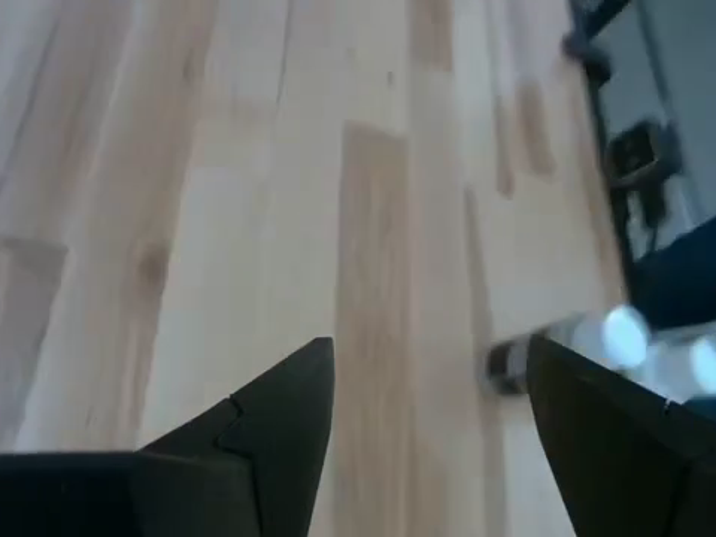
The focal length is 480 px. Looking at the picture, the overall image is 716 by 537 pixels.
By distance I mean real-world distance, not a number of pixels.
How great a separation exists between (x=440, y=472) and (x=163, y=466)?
0.25 metres

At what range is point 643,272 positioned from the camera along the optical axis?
402 millimetres

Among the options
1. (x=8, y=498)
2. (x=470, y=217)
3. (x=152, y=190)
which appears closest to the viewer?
(x=8, y=498)

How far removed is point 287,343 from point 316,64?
7.61 inches

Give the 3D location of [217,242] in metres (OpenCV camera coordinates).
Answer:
(-0.074, -0.014, 0.263)

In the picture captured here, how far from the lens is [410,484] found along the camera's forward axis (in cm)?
25.2

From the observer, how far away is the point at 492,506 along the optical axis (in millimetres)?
263

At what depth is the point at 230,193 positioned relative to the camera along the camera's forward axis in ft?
0.91

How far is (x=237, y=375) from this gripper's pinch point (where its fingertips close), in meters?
0.16

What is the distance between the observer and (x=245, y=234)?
0.27 metres

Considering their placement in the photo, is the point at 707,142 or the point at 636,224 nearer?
the point at 636,224

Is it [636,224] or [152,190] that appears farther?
[636,224]

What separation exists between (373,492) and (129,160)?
0.21 metres

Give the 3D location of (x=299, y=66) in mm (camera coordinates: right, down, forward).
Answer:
(-38, -134, 326)

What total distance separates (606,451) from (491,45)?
0.41 m

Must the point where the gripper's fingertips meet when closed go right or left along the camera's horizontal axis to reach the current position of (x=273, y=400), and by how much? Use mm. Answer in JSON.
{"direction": "left", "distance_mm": 32}

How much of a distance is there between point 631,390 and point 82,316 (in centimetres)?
22.8

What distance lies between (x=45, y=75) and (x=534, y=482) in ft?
1.15

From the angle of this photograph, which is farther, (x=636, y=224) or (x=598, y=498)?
(x=636, y=224)

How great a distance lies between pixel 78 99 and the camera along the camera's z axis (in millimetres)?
266

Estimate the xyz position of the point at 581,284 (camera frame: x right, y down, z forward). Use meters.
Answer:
(0.167, 0.012, 0.349)

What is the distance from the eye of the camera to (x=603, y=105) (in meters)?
0.44

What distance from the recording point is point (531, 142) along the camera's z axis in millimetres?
385

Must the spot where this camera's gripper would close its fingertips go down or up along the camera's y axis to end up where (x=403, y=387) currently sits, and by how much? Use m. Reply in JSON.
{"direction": "down", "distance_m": 0.046}

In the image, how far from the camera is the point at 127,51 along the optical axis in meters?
0.29

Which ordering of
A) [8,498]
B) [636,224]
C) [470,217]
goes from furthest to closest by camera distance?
[636,224] > [470,217] > [8,498]

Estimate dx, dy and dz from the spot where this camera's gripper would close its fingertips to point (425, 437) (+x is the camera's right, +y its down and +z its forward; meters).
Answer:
(0.018, 0.073, 0.156)
